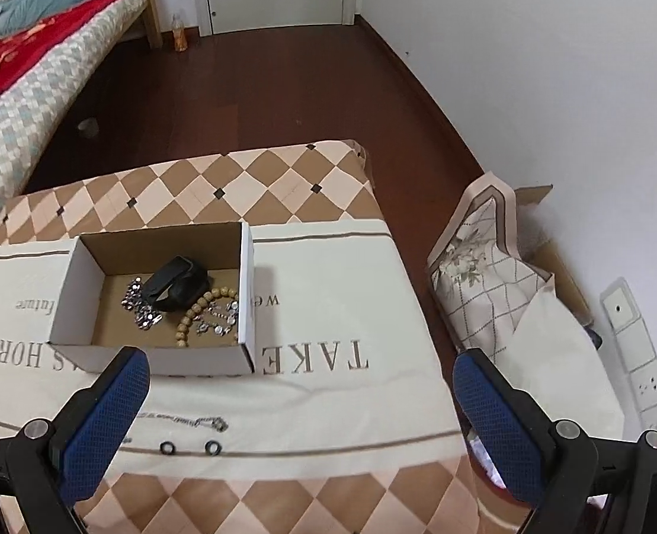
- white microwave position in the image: not in this picture
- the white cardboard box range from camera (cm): 28.5
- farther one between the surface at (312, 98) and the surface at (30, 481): surface at (312, 98)
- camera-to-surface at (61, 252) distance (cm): 37.0
